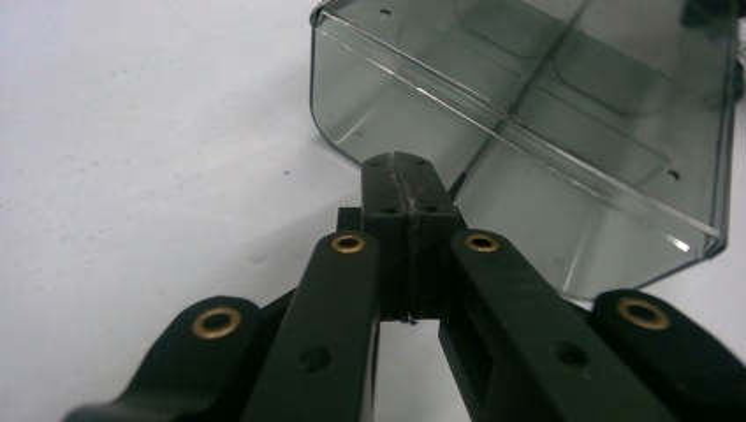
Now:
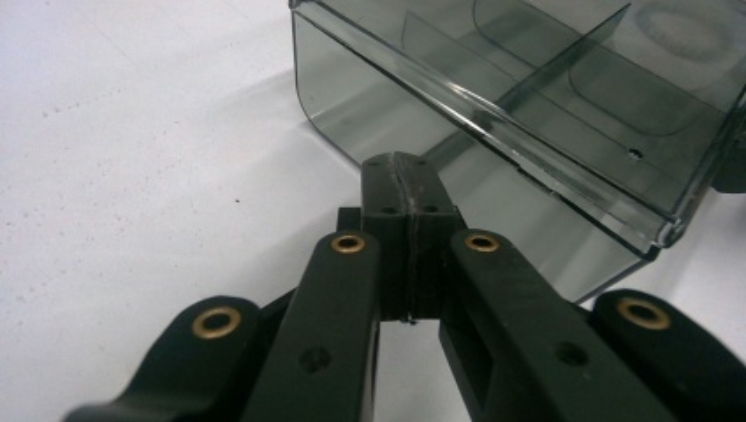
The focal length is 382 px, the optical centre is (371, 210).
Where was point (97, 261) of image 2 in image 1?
[160, 214]
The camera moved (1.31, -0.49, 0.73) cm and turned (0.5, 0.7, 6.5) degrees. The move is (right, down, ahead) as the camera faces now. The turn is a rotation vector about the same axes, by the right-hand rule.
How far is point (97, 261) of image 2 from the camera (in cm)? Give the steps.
Match in image 1: (160, 214)
Lens distortion: small
With the camera's turn undone = (160, 214) rotated by (-0.5, -0.7, -6.5) degrees = (156, 242)
Disparity in x = 156 - 97 = 59 px
Pixels from centre = 156 - 371 = -215 px
Depth = (focal length × move right - pixels from centre × move ahead) / disparity = (382 × 1.31 - (-215) × 0.73) / 59 = (500.42 - (-156.95)) / 59 = 657.37 / 59 = 11.1 cm
